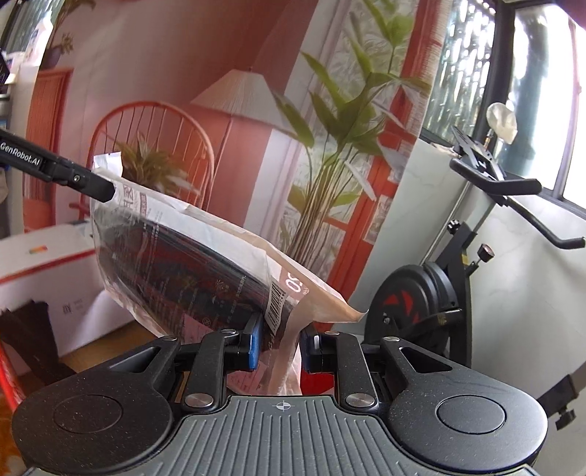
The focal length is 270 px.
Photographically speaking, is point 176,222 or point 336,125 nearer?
point 176,222

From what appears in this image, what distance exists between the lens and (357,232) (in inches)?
30.44

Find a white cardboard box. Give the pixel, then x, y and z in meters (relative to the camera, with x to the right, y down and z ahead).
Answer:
[48, 278], at (-0.247, 0.024, 0.214)

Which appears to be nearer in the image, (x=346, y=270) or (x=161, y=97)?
(x=161, y=97)

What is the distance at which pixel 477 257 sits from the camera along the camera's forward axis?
30.04 inches

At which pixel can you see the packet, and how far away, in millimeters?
(205, 264), 152 millimeters

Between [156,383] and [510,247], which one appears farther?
[510,247]

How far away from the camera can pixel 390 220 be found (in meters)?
1.10

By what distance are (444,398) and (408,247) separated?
124.0cm

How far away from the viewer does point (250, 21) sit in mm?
510

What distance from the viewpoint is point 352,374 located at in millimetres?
69

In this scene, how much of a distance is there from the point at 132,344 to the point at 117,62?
74.0 centimetres

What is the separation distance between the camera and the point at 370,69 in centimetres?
57.5

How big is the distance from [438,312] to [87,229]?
991 mm

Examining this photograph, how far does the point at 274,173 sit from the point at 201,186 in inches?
7.83

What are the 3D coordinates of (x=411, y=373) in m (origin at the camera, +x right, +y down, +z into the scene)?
(0.037, 0.033, 0.065)

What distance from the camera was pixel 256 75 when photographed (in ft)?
1.91

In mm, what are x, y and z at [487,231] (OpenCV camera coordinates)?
(855, -101, 886)

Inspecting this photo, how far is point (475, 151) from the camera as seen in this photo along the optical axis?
26.92 inches
